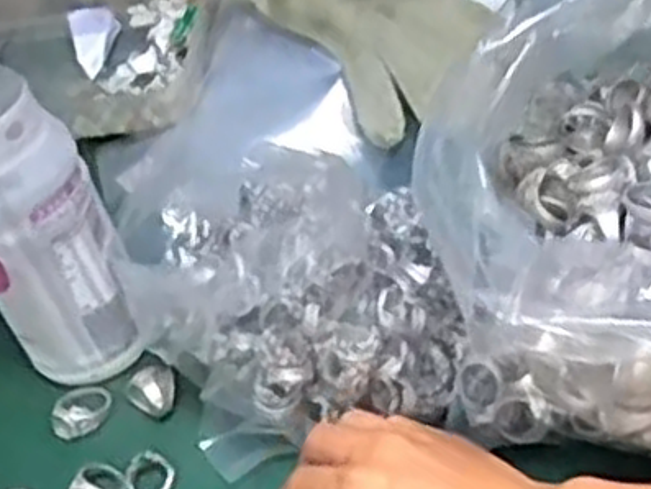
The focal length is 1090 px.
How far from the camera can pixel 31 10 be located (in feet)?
2.815

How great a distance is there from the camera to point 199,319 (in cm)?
52.2

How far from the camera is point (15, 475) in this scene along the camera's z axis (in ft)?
1.841

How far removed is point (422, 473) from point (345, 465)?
3.4cm

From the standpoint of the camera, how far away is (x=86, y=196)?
21.13 inches

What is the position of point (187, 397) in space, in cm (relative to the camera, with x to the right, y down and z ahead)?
(-6.8, 7.7, 56.8)

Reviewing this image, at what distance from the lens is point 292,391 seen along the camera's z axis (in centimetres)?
50.4

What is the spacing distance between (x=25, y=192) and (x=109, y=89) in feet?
0.851

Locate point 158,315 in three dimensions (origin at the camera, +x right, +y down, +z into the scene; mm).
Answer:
(-78, 34, 536)

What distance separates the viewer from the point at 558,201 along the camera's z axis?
0.492 meters

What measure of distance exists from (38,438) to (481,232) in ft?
0.923

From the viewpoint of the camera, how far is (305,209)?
51.8cm

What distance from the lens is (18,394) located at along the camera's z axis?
23.25 inches

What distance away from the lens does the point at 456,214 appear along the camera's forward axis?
0.406m

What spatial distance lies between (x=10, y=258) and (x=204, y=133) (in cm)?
18.9

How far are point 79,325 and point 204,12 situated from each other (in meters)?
0.271

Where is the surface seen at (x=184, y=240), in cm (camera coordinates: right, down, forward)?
(-7.0, -0.2, 56.7)
